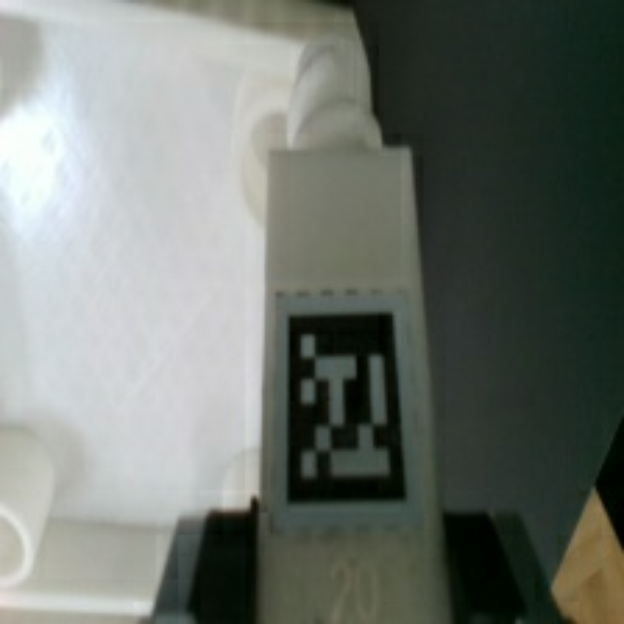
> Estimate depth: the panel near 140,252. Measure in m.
Estimated at 0.184 metres.
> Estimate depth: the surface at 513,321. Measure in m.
Estimated at 0.215 metres.
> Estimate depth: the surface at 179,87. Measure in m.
Estimated at 0.164 metres.
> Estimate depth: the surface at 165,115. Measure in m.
Estimated at 0.167 metres.
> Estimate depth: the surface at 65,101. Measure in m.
Estimated at 0.162 metres.
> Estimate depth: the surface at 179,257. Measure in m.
Estimated at 0.186 metres.
